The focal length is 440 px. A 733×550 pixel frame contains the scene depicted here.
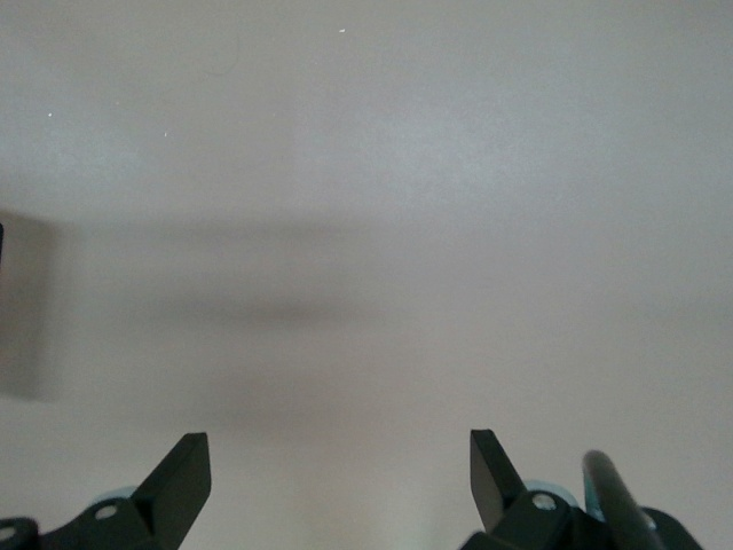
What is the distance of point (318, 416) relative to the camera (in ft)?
1.972

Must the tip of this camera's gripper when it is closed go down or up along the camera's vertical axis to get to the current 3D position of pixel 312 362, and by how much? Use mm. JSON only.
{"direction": "down", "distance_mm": 54}

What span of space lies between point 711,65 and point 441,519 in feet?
2.208

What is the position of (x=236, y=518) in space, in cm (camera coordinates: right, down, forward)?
(-19.2, 34.9, 63.4)

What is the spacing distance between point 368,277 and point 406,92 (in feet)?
0.743

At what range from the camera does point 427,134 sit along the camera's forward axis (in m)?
0.527

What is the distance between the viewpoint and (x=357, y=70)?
20.22 inches

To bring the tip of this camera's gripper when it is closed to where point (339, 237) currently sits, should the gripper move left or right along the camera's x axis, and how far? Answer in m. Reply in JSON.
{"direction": "left", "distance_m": 0.026}

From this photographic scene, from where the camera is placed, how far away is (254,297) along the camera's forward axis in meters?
0.569

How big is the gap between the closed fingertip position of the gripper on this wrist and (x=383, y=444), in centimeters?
47.7

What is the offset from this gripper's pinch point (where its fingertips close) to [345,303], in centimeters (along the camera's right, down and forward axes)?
(-2.0, -2.6, 40.6)

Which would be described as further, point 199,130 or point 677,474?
point 677,474

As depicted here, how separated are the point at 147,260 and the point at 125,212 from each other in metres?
0.064

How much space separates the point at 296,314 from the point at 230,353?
103 mm

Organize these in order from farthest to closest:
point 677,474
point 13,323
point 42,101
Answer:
point 677,474
point 13,323
point 42,101

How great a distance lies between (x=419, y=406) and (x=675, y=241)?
0.387 meters

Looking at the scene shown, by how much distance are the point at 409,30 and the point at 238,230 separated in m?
0.311

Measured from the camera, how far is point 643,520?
9.4cm

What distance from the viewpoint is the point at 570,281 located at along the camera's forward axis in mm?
562

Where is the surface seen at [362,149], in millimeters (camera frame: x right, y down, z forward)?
(-8, -153, 532)

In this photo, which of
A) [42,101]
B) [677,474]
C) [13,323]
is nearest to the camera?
[42,101]

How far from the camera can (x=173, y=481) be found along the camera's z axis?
0.122m

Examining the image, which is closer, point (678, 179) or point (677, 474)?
point (678, 179)

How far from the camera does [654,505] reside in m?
0.626

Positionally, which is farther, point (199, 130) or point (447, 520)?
point (447, 520)

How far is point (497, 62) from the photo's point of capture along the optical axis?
510mm

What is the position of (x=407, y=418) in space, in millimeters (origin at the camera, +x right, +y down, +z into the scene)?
(51, 193, 601)
